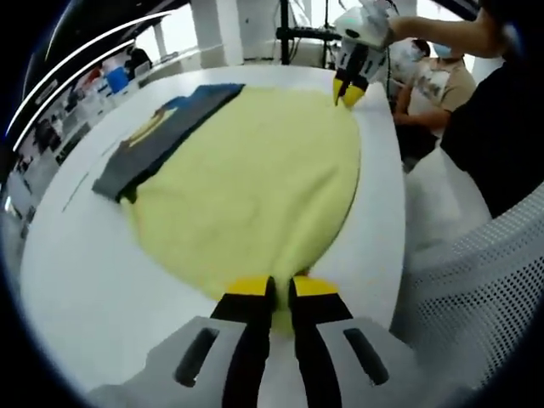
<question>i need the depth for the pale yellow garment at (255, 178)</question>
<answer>around 17.6 cm</answer>
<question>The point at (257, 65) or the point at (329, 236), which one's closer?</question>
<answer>the point at (329, 236)</answer>
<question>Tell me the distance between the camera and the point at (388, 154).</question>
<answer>around 19.6 cm</answer>
